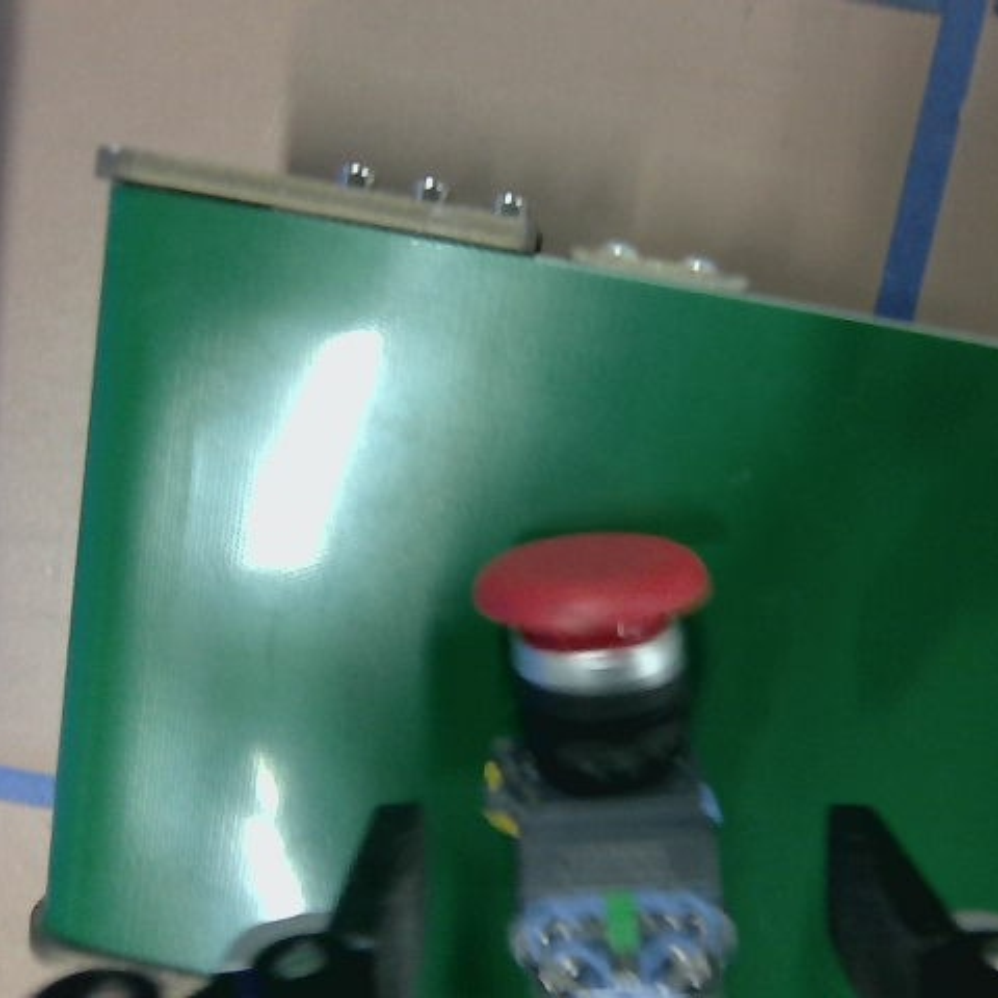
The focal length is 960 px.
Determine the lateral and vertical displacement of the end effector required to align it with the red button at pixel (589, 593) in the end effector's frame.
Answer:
0.008 metres to the left; 0.041 metres up.
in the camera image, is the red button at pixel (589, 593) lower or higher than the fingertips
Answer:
Higher.
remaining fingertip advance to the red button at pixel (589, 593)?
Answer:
Roughly 0.011 metres.
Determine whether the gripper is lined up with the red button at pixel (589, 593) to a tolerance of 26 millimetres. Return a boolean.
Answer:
false
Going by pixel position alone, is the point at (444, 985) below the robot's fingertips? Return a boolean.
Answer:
True.
